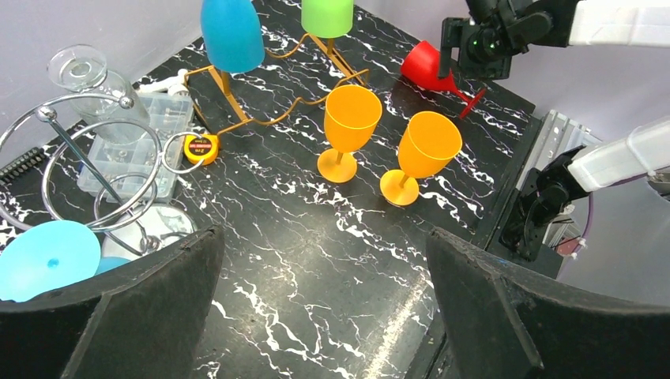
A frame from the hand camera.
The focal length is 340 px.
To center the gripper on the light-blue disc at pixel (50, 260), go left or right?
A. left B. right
A
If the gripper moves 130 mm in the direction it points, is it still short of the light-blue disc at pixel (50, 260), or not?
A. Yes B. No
B
